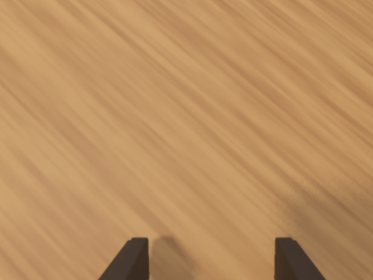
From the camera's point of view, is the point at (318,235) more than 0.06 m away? yes
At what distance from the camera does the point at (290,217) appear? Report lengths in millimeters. approx. 128 mm
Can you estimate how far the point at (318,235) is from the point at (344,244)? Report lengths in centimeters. approx. 1.4 cm
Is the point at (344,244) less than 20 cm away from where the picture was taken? yes
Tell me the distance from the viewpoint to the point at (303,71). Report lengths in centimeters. approx. 15.0 cm
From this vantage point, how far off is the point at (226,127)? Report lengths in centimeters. approx. 14.1 cm
